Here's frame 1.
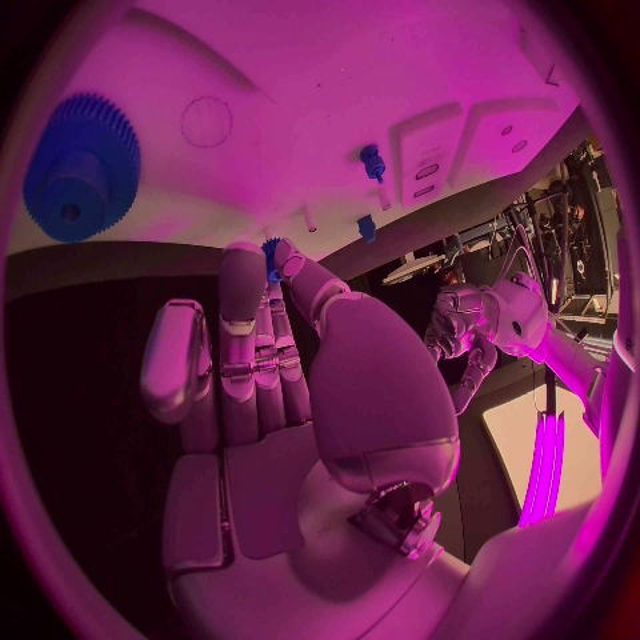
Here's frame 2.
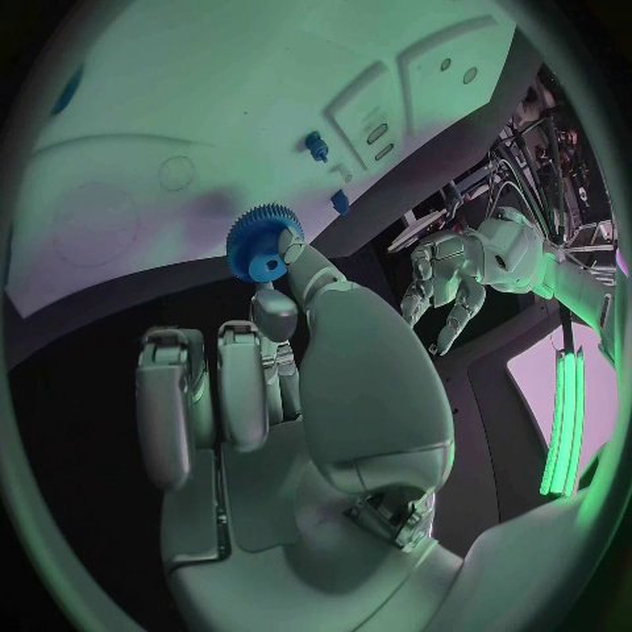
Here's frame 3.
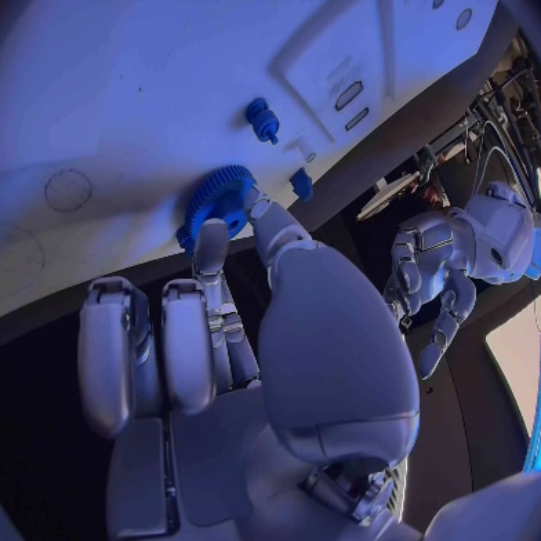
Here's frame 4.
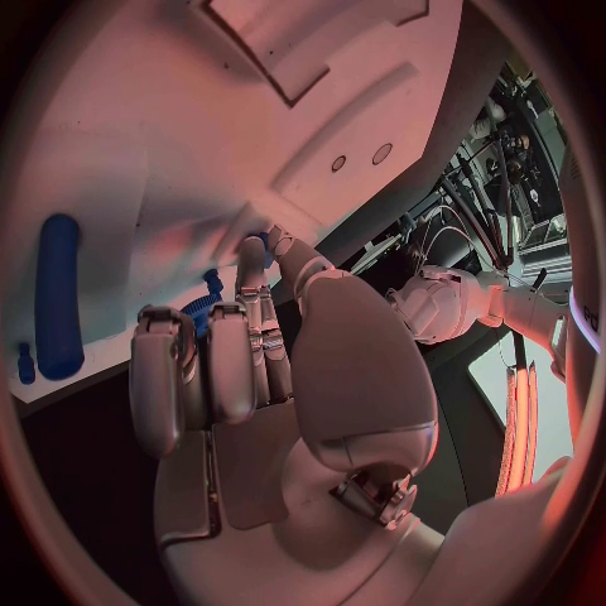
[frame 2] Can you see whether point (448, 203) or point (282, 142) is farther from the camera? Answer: Point (448, 203)
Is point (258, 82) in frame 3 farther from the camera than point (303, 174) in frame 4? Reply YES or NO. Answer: NO
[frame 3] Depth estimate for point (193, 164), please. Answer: 3.8 inches
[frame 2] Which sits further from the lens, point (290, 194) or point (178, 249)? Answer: Point (290, 194)
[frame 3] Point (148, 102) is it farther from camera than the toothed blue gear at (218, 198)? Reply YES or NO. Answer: NO
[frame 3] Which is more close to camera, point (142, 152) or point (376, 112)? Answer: Point (142, 152)
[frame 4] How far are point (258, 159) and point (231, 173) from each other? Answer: 0.6 inches
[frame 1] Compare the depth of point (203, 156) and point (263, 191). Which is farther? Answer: Point (263, 191)
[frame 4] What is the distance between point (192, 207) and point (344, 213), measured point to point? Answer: 6.5 inches
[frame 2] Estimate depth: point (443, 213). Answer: 42.1 inches
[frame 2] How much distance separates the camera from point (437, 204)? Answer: 43.9 inches
